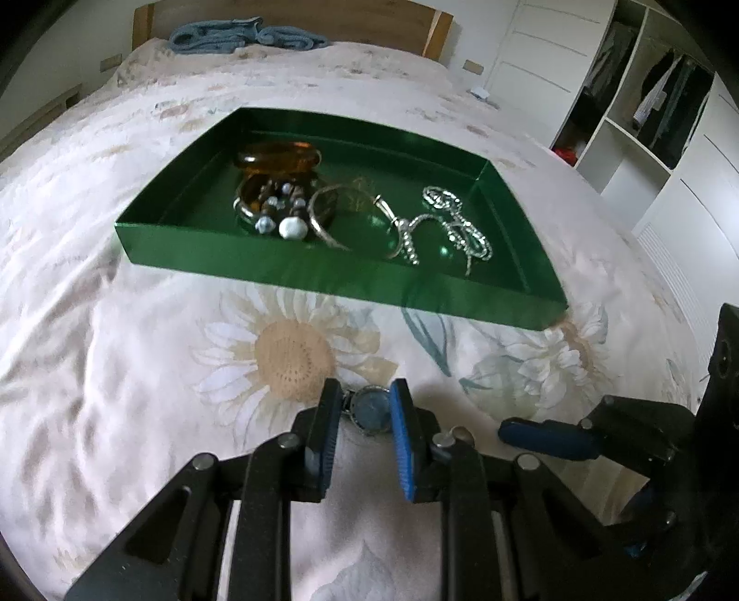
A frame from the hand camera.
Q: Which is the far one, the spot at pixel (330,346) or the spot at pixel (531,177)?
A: spot at pixel (531,177)
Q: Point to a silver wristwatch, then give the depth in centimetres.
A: (372,411), 12 cm
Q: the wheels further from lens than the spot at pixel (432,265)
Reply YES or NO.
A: no wheels in view
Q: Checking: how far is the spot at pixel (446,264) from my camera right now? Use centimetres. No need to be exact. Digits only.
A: 19
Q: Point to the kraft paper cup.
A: no kraft paper cup in view
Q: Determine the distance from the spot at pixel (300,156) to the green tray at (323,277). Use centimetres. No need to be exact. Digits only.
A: 12
